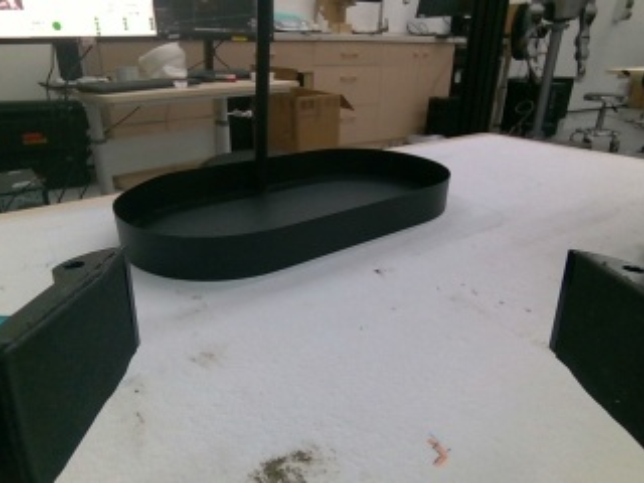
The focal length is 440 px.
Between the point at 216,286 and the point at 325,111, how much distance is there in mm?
2261

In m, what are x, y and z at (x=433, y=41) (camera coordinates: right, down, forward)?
(0.842, -1.518, 3.342)

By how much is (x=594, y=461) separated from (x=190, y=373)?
16.1 cm

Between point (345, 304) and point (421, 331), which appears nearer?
point (421, 331)

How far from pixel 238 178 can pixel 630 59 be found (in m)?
4.740

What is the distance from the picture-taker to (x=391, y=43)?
123.38 inches

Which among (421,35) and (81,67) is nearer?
(81,67)

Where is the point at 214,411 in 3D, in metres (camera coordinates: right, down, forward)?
(-0.044, 0.069, 0.174)

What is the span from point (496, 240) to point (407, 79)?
3.285 metres

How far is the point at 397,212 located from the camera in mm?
337

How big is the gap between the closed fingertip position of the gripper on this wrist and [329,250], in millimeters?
192

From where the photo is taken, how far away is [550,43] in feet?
10.676

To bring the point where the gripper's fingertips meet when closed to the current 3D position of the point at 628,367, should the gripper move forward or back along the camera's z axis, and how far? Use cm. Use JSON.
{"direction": "back", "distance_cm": 3.7}

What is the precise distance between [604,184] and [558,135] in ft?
12.158

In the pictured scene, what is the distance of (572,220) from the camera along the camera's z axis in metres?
0.377

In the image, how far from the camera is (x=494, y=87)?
1479 millimetres

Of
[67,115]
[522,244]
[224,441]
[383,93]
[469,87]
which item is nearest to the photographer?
[224,441]

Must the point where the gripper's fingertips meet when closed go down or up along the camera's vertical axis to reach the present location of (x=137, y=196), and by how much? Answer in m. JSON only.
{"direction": "up", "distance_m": 0.043}

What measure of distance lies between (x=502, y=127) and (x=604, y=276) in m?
3.943

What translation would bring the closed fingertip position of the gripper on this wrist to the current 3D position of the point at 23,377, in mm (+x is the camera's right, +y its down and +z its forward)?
(-42, 10, -60)

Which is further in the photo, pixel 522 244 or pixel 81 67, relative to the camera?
pixel 81 67

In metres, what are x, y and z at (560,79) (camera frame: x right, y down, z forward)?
(2.011, -1.370, 3.773)

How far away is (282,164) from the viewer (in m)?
0.440

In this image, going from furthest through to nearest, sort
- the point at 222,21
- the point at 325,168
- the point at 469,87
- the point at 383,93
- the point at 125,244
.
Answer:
1. the point at 383,93
2. the point at 222,21
3. the point at 469,87
4. the point at 325,168
5. the point at 125,244

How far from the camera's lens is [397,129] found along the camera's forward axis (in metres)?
3.467

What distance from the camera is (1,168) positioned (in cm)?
230.9

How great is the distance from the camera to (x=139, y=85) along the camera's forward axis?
4.606ft
